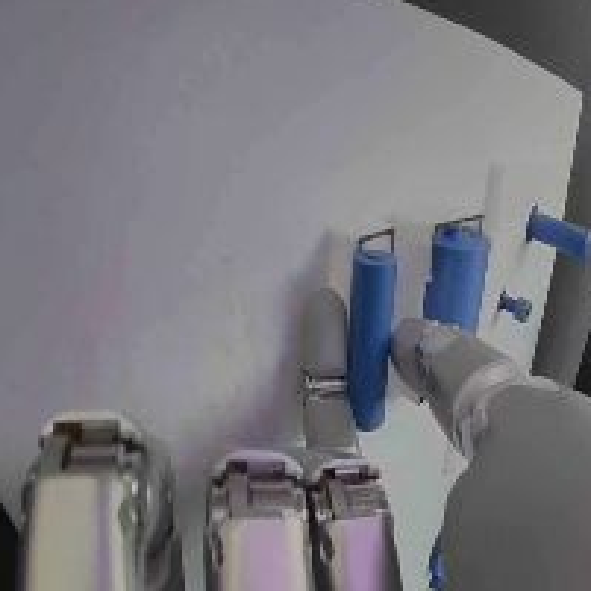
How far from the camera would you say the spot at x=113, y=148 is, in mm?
91 millimeters.
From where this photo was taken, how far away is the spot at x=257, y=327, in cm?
12.7 centimeters.
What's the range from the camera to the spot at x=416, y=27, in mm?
141 millimeters.
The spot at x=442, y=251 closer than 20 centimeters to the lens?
Yes.
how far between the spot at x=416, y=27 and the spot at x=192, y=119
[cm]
9.3 centimeters.
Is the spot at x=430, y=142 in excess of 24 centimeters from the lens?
No.
